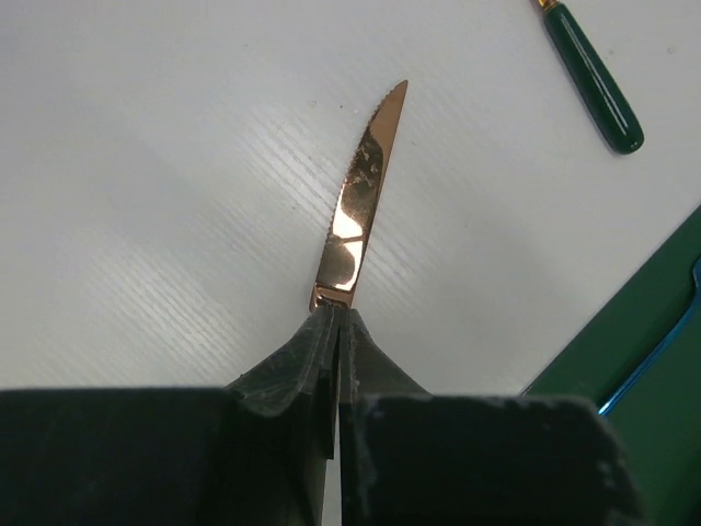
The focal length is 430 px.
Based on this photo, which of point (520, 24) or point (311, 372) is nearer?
point (311, 372)

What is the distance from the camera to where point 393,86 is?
0.672 feet

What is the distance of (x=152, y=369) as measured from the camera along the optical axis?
19.6 centimetres

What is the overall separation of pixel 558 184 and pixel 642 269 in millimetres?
65

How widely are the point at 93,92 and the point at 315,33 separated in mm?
104

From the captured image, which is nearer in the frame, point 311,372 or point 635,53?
point 311,372

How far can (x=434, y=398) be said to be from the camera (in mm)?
33

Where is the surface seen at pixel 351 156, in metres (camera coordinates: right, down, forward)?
(-0.002, -0.053, 0.204)

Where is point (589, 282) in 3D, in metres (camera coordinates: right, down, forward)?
(0.122, 0.008, 0.221)

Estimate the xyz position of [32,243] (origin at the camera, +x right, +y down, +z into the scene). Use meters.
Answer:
(-0.143, -0.010, 0.188)

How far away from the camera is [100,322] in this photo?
19.3cm

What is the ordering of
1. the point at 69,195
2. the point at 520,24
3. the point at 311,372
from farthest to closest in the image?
the point at 520,24 → the point at 69,195 → the point at 311,372

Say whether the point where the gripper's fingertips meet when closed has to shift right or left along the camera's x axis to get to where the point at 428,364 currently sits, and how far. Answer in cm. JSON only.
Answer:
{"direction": "right", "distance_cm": 4.1}

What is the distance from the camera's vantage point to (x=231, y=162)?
197mm

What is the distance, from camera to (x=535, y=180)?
0.215 metres

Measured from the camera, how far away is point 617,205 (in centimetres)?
22.1

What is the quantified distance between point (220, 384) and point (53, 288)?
8.6 cm

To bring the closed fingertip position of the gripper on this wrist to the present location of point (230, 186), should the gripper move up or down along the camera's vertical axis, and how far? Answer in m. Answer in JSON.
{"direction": "up", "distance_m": 0.053}

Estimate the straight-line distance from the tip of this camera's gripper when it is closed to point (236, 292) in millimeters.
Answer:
72

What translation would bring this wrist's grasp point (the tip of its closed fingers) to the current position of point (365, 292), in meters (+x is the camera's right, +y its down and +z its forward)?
(0.009, -0.004, 0.058)

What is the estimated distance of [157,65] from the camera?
0.629 ft

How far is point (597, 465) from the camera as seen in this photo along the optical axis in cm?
3.0

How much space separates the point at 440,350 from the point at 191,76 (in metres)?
0.175

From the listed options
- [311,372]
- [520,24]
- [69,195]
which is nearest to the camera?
[311,372]

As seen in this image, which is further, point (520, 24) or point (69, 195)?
point (520, 24)

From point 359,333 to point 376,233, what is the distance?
0.329 ft
